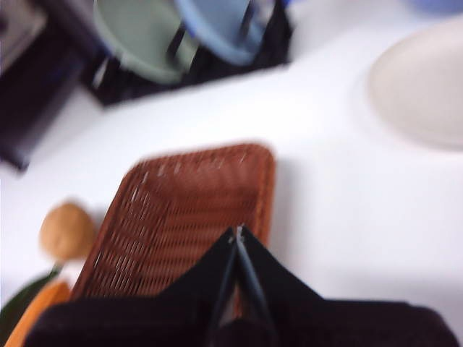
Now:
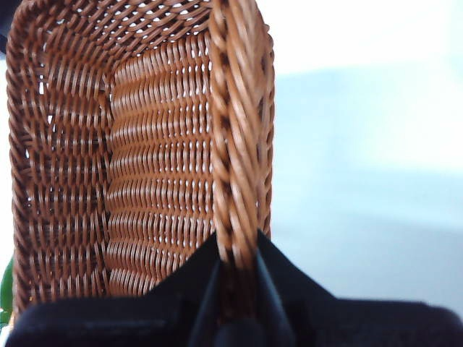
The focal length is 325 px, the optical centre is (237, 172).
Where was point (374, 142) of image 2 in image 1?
[313, 181]
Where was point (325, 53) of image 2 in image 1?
[269, 125]
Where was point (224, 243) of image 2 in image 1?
moved
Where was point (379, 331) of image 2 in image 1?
on the gripper
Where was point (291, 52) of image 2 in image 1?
[243, 127]
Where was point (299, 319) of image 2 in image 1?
on the gripper
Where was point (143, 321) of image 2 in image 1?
on the gripper
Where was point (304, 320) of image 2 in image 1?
on the gripper
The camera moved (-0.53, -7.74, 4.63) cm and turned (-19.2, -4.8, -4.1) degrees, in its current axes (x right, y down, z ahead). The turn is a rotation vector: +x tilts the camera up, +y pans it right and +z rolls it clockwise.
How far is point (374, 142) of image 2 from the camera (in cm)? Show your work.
Same point in image 1: (313, 181)
Lens distortion: small
Corrected for the turn = (313, 181) rotated by (19.2, 4.8, 4.1) degrees = (350, 75)
Shift in y = 75 - 142 = -67 px
Pixels from centre = 75 - 172 = -97 px
Depth = (focal length × move down - pixels from centre × move ahead) / shift = (325 × (-7.74) - (-97) × 4.63) / (-67) = (-2515.5 - (-449.11)) / (-67) = -2066.39 / (-67) = 30.8 cm
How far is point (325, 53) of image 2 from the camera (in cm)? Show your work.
Same point in image 1: (269, 125)
Lens distortion: small
Corrected for the turn = (269, 125) rotated by (19.2, 4.8, 4.1) degrees = (310, 6)
Shift in y = 6 - 53 = -47 px
Pixels from centre = 6 - 172 = -166 px
Depth = (focal length × move down - pixels from centre × move ahead) / shift = (325 × (-7.74) - (-166) × 4.63) / (-47) = (-2515.5 - (-768.58)) / (-47) = -1746.92 / (-47) = 37.2 cm
